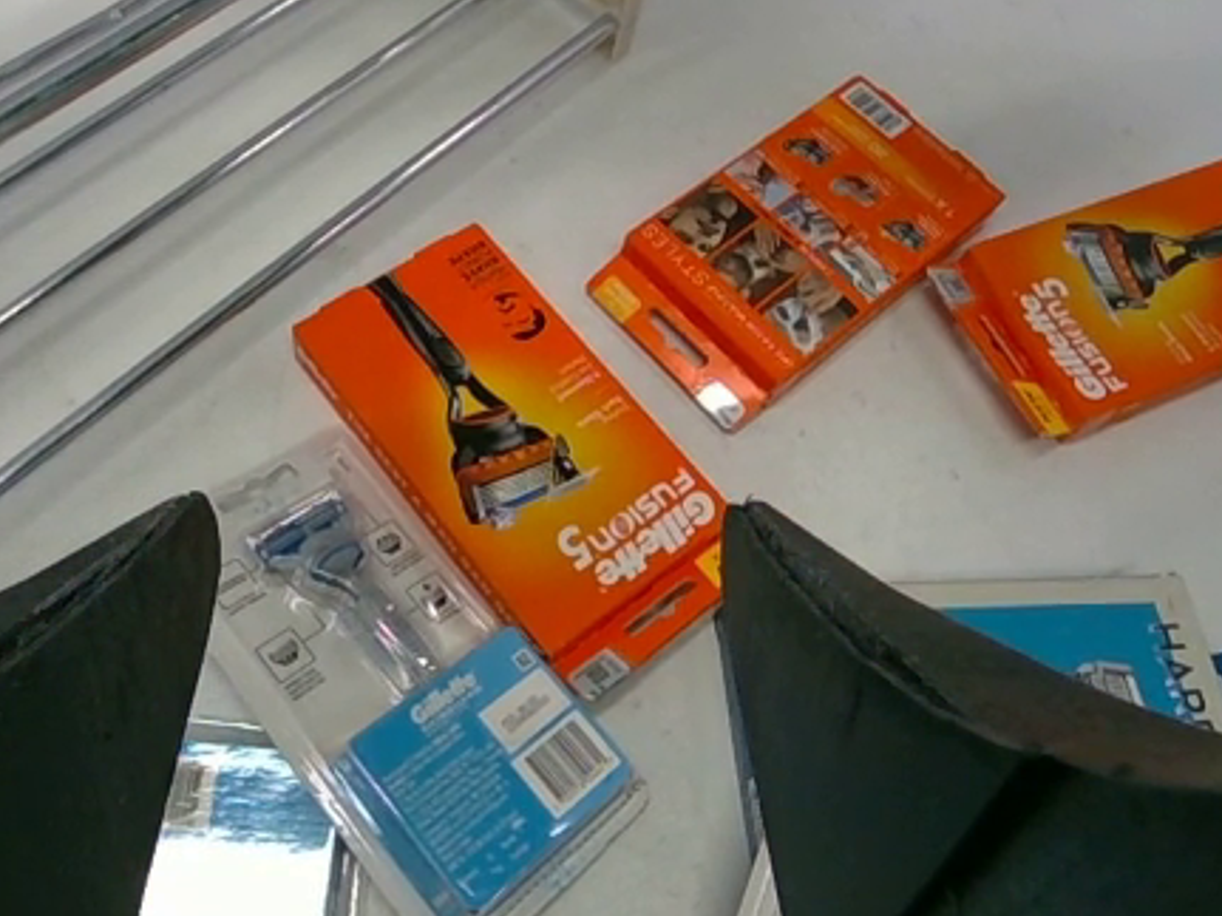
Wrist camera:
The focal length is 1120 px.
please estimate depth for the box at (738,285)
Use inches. 19.8 in
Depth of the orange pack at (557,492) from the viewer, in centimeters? 44.7 cm
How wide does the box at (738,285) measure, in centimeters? 10.0 cm
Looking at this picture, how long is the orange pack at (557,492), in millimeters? 193 mm
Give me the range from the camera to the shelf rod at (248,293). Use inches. 19.3 in
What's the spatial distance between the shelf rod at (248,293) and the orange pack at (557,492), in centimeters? 16.4 cm
